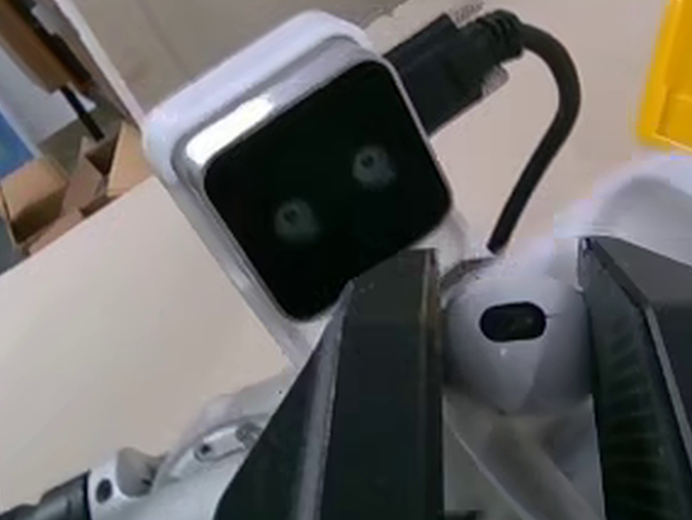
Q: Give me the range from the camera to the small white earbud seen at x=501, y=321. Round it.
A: approx. 4 inches
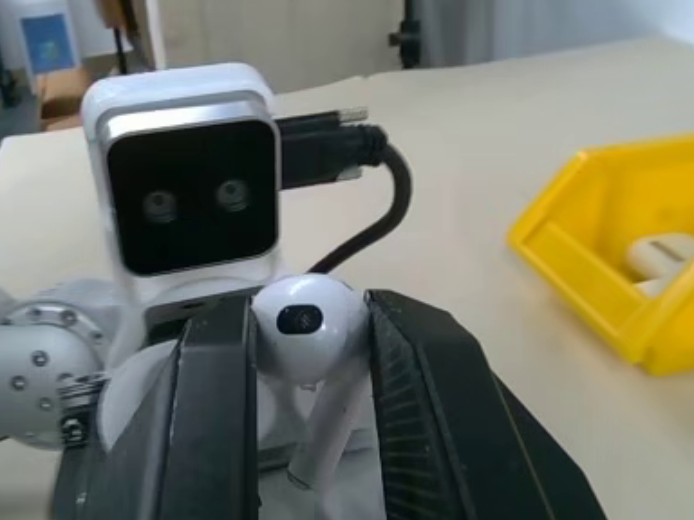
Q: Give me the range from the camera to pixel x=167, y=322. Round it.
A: approx. 7 inches
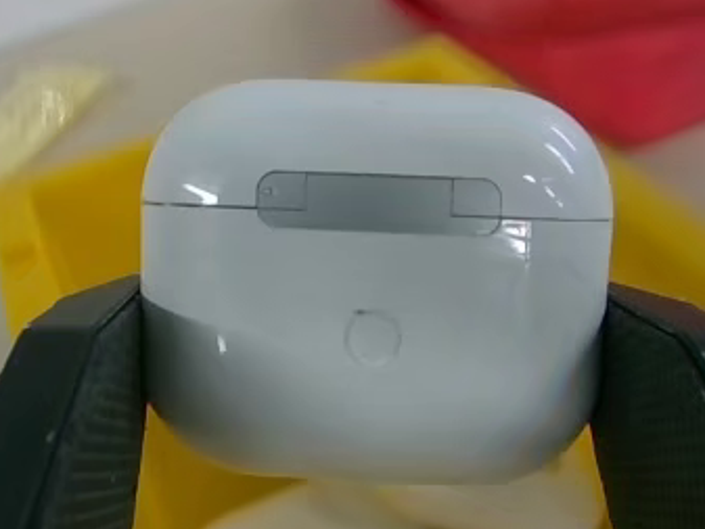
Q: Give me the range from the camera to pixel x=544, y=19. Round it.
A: approx. 12 inches
